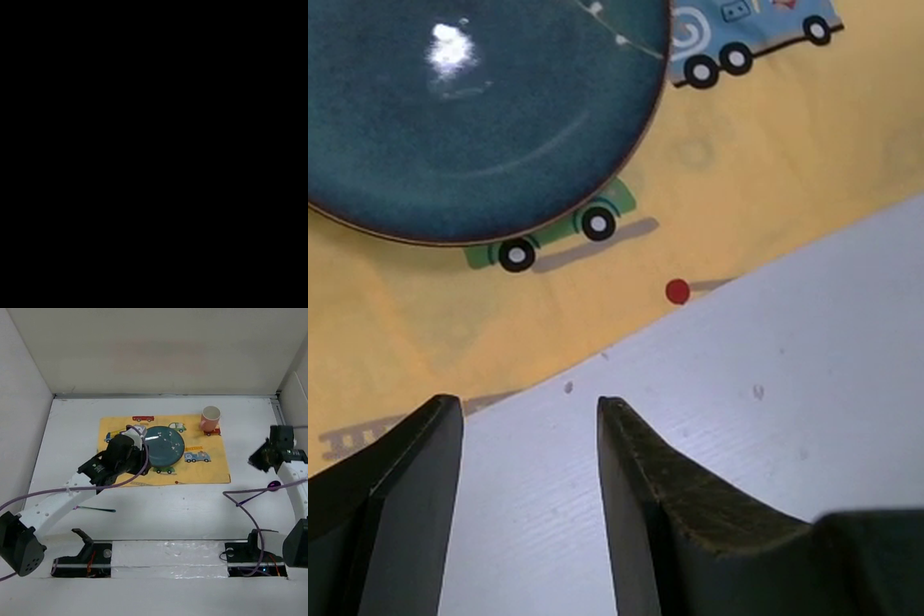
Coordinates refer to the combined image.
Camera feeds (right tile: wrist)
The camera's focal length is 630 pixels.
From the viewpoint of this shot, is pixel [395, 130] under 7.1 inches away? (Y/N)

N

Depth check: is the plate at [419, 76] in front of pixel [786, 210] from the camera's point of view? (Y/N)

Y

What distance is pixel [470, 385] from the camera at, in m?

0.292 metres

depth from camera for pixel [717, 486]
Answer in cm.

9.2 centimetres

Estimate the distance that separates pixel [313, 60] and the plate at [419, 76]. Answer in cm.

4.5 centimetres

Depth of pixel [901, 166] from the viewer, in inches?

15.2 inches

